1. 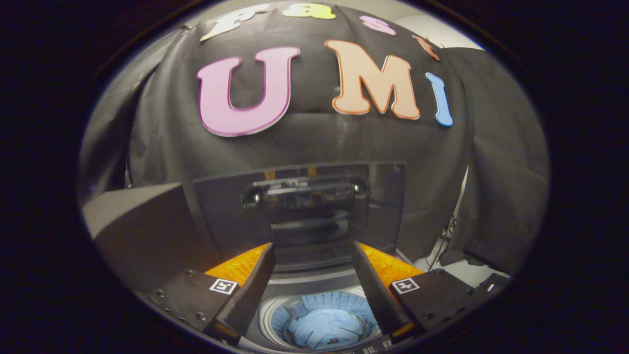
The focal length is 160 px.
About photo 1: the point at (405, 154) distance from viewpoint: 460 millimeters.
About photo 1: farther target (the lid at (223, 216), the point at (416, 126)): The point at (416, 126).
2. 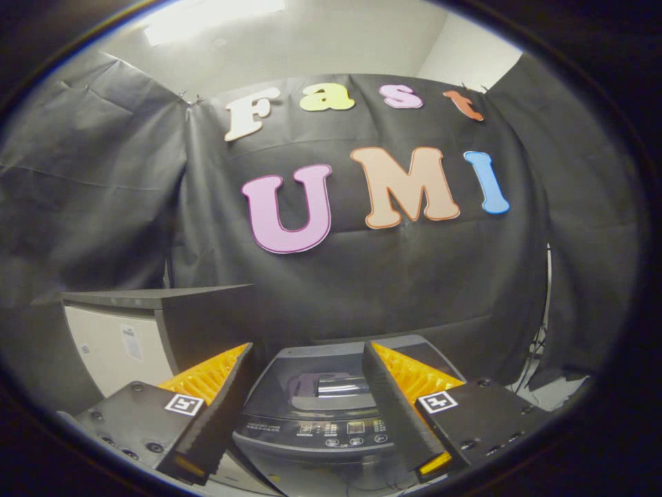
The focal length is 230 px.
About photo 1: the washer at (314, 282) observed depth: 239 millimeters.
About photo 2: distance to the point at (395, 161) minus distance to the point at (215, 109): -112 millimeters.
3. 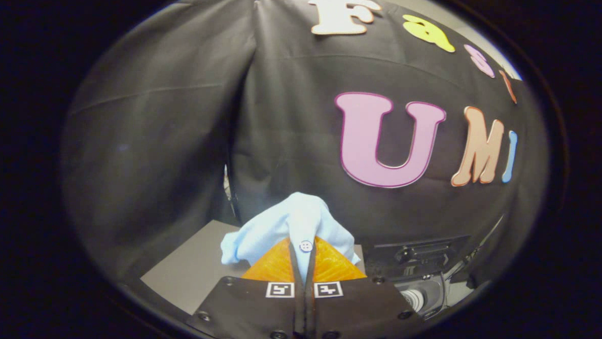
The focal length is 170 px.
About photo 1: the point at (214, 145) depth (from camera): 350 millimeters.
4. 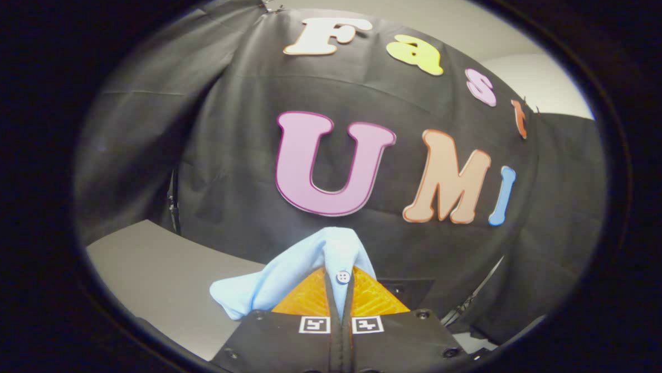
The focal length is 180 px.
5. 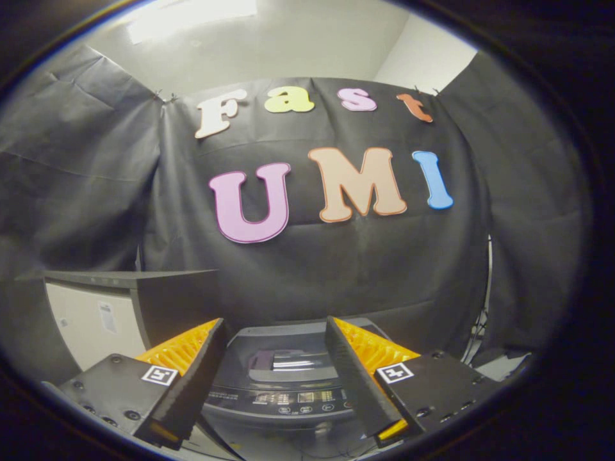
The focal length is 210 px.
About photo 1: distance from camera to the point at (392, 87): 379 millimeters.
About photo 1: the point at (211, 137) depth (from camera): 343 millimeters.
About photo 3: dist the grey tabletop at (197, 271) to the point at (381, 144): 532 millimeters.
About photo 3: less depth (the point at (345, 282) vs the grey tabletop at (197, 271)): The point at (345, 282).
